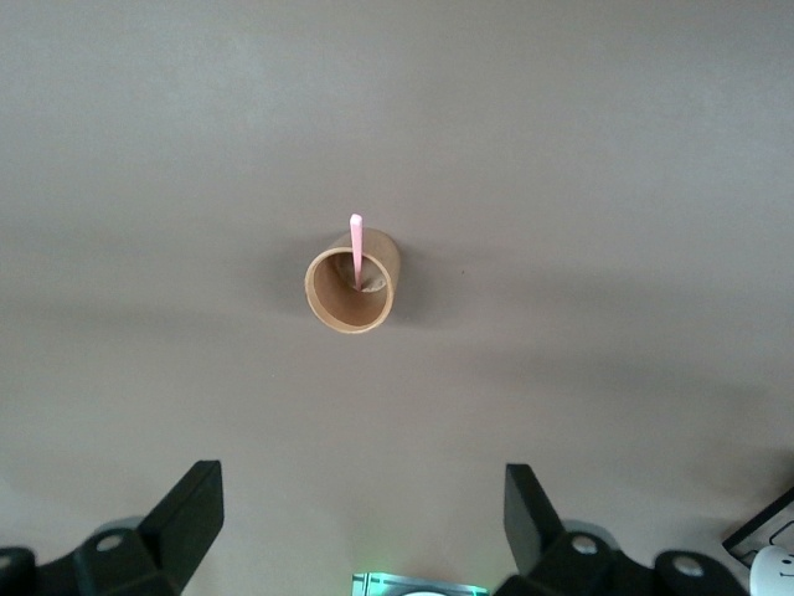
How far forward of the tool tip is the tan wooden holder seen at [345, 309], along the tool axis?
Approximately 32.2cm.
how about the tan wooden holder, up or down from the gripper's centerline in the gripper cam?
Up.
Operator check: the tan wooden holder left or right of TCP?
Left.
